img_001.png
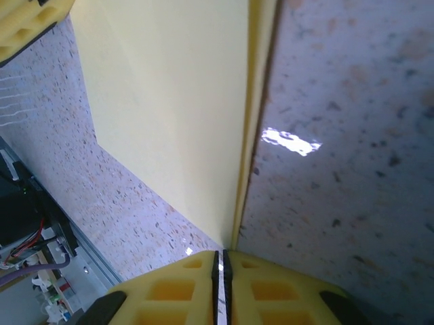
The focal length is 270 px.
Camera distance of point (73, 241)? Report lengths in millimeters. 335
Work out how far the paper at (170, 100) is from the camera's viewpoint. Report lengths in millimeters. 81
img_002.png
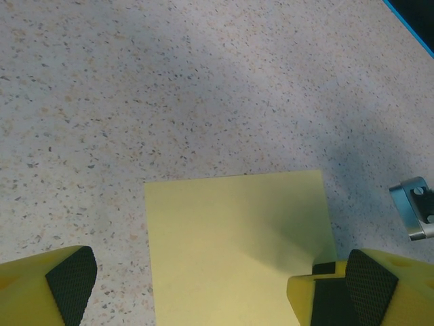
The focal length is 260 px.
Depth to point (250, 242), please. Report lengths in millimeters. 233
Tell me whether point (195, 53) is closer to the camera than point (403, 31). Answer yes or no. yes
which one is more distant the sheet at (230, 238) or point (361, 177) point (361, 177)
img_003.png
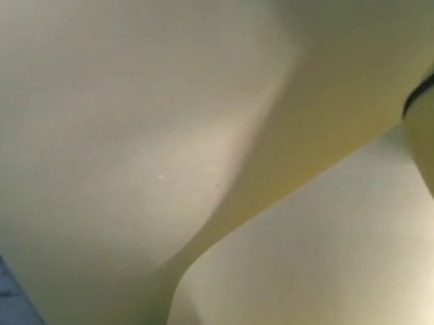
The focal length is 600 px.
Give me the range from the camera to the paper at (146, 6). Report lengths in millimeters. 86
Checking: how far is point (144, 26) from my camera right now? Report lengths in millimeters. 86
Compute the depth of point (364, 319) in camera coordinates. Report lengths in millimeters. 104
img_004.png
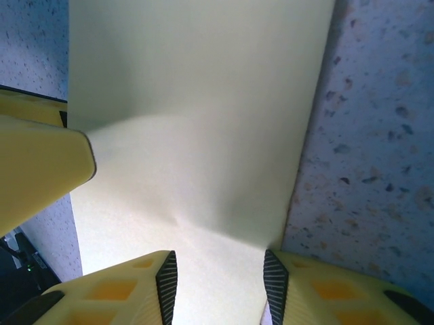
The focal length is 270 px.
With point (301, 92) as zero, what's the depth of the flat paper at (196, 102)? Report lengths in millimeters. 22
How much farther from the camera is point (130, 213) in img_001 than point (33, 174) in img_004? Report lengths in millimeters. 77
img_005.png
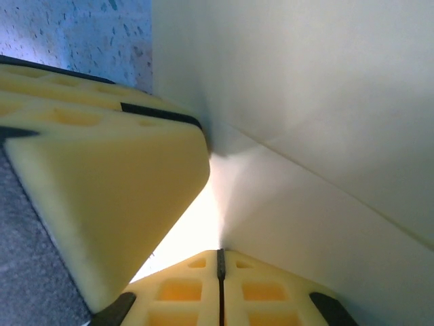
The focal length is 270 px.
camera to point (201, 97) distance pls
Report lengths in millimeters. 72
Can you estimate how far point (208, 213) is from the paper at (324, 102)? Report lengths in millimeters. 54
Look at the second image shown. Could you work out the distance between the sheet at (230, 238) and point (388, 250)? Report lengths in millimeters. 214
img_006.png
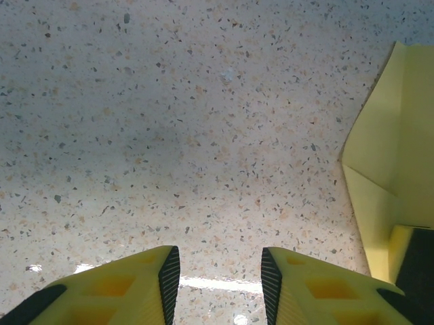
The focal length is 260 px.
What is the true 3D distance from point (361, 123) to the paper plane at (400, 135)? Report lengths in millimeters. 35
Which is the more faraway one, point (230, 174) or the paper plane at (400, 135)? paper plane at (400, 135)
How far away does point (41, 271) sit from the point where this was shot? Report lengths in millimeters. 142
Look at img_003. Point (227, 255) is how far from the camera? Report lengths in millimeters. 94
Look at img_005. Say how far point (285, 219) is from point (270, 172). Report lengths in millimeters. 13
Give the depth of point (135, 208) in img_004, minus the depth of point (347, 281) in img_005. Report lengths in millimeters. 69
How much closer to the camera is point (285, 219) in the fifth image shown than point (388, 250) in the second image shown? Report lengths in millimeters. 242
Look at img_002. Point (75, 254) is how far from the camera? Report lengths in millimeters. 81
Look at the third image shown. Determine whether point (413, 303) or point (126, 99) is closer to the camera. point (126, 99)
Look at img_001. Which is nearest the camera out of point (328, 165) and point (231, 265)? point (328, 165)
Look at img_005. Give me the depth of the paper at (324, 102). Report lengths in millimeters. 51
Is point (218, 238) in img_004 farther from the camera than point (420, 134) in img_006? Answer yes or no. no
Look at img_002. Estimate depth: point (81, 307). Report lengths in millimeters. 85
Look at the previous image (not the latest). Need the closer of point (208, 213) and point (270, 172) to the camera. point (270, 172)
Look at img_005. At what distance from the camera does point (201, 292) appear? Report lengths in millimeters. 63
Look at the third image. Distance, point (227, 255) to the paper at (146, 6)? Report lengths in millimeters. 40
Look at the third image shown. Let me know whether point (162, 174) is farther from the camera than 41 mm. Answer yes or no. yes
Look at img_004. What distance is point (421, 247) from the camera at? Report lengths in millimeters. 61
